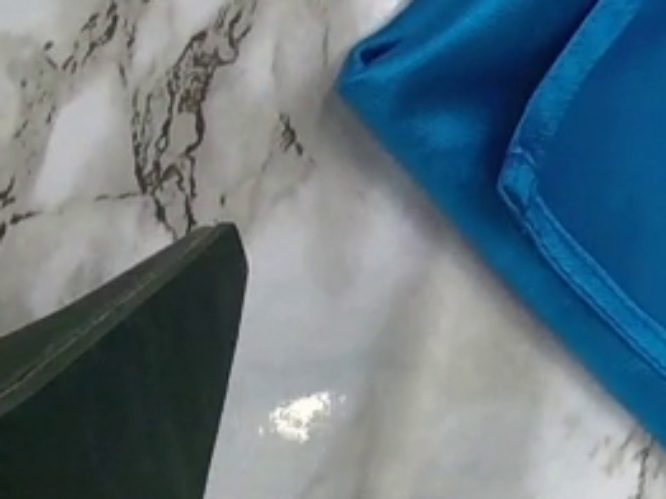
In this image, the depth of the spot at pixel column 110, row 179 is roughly 175 mm.
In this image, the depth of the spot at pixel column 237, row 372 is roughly 186 mm.
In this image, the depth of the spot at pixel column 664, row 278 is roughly 209 mm.
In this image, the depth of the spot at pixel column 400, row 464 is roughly 198 mm.
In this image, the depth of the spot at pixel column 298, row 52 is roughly 180 mm.
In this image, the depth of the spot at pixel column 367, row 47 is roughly 181 mm.
